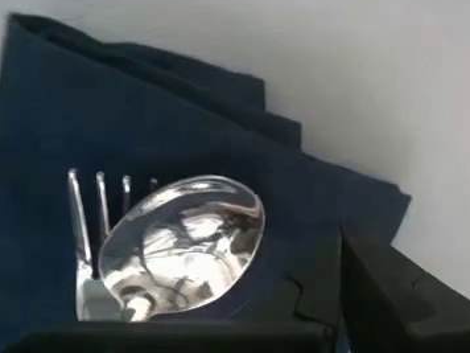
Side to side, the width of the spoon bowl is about two inches.
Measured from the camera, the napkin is five inches away.
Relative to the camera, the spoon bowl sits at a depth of five inches.
